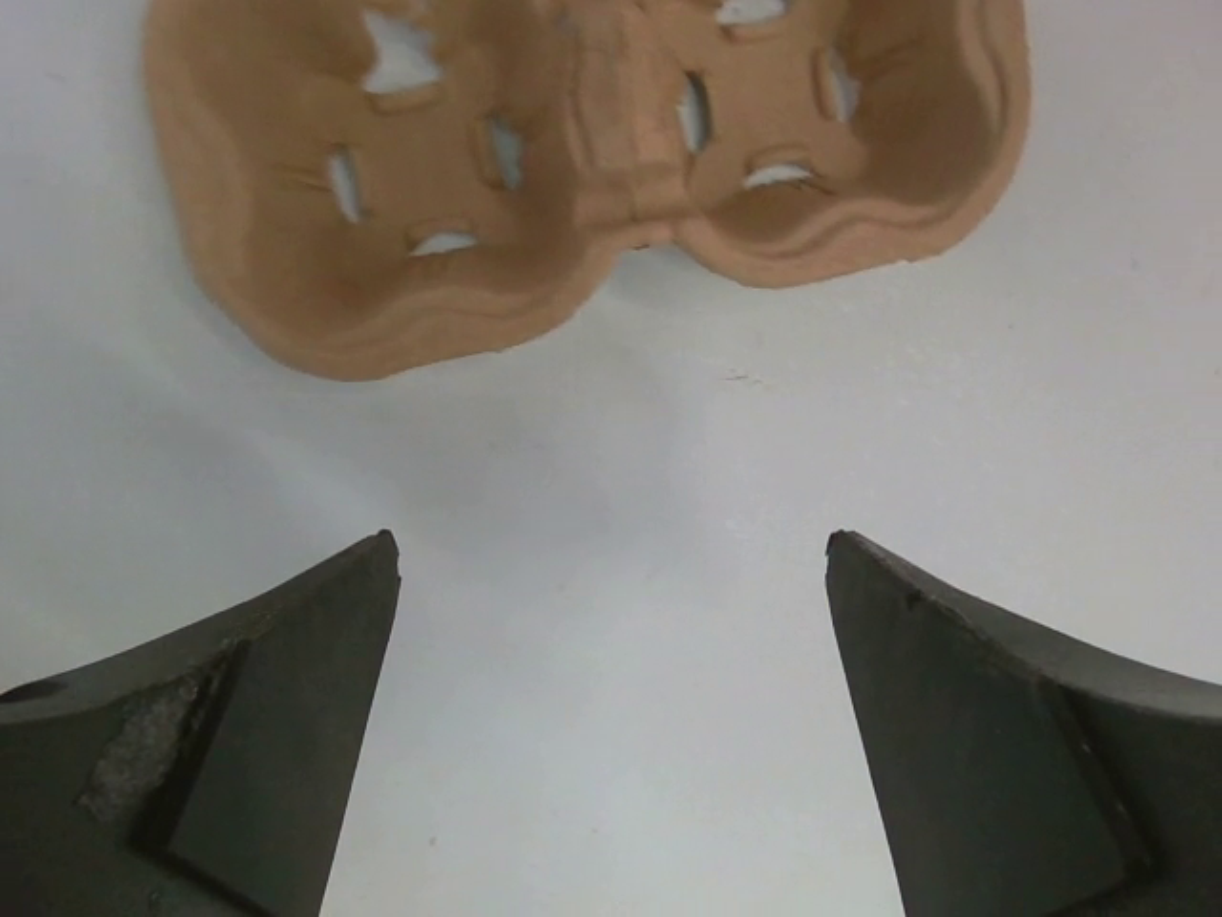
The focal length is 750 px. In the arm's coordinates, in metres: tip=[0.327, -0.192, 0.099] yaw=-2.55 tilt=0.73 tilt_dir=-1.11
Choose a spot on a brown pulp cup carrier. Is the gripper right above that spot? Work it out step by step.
Brown pulp cup carrier: pixel (256, 81)
Spot straight below the gripper: (580, 475)
Gap right in the picture ≈ -0.081 m
Gap up in the picture ≈ 0.106 m
Picture right, in the arm's axes = (cos(yaw), sin(yaw)) = (cos(-2.55), sin(-2.55)) = (-0.830, -0.558)
Picture up, in the arm's axes = (-sin(yaw), cos(yaw)) = (0.558, -0.830)
Move = gap right × picture right + gap up × picture up = -0.081 × (-0.830, -0.558) + 0.106 × (0.558, -0.830) = (0.126, -0.043) m
Goal = tip + move = (0.327, -0.192) + (0.126, -0.043) = (0.453, -0.235) m
Length of the move = √(0.126² + (-0.043)²) = 0.133 m
Lined up (within 0.02 m)? 0.133 ≥ 0.02, so no
